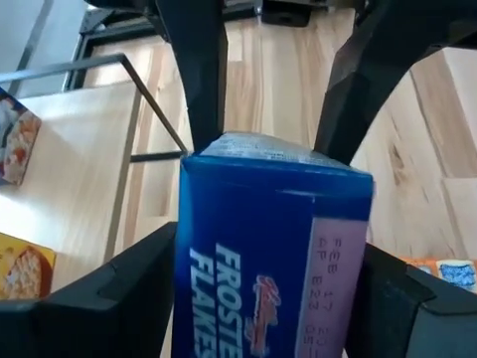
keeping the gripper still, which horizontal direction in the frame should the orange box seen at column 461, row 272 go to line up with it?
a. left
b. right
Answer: a
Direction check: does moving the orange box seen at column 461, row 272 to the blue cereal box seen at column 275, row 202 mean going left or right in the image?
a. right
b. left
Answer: b
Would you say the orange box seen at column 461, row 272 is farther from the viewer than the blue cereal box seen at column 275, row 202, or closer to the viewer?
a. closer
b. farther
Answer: b
